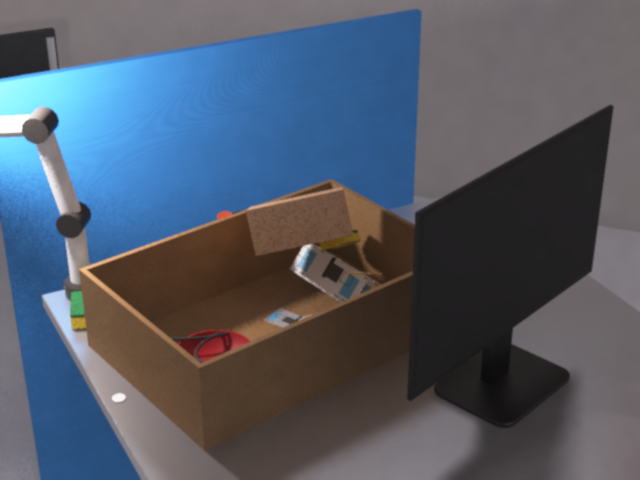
How far apart, point to point, are the surface at <218, 326> and the monitor at <503, 272>? Give it in m. Just the number. 0.61
For this image, determine the depth of the box at <299, 221>. Give it in m. Just the number. 2.16
I need to know which of the surface at <546, 102> and the surface at <138, 337> is farther from the camera. surface at <546, 102>
distance from camera to the monitor at <503, 272>? Give it in m. Just the number. 1.95
Depth estimate for the surface at <275, 187>, please. Give it in m. Just the number. 2.85
What's the distance between the box at <299, 221> and the surface at <576, 217>? Give it in m. Just the number. 0.51
